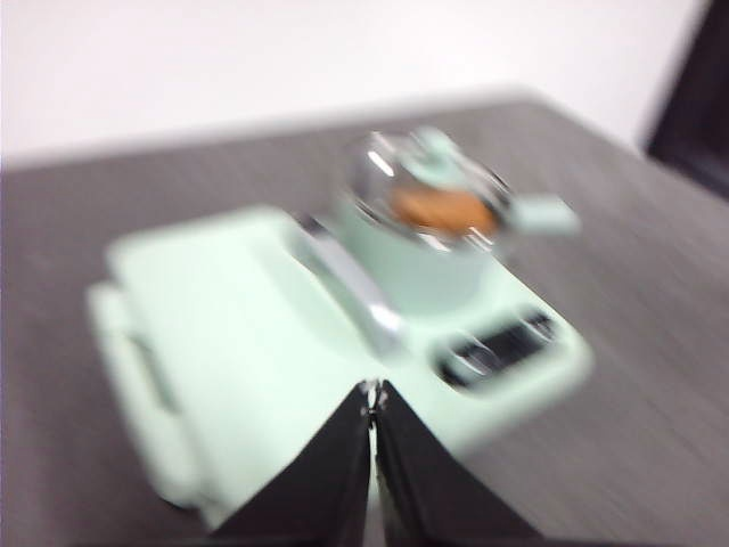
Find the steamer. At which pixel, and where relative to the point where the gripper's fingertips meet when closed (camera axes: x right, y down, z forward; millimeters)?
[422,268], offset (39, -34, 296)

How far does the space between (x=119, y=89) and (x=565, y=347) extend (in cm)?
60.2

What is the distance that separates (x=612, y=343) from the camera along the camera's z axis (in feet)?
1.840

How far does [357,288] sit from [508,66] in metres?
0.851

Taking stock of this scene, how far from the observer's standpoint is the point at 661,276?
67.4 cm

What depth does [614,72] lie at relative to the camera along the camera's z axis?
128.3 centimetres

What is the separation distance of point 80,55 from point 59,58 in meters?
0.022

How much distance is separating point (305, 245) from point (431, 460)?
13.46 inches

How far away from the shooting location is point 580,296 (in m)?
0.615

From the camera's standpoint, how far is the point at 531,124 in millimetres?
998

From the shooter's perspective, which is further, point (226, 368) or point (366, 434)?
point (226, 368)

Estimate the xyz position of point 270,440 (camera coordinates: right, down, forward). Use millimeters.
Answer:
(-63, 102, 317)

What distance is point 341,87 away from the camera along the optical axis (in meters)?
0.845

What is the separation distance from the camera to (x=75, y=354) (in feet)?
1.462

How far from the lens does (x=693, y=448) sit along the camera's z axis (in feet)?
1.538

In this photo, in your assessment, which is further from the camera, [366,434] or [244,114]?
[244,114]

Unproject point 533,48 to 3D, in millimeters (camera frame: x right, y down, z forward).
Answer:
(328, -461, 1062)

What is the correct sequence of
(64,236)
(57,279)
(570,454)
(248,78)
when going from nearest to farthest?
(570,454)
(57,279)
(64,236)
(248,78)

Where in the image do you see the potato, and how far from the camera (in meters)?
(443, 207), 0.457 meters
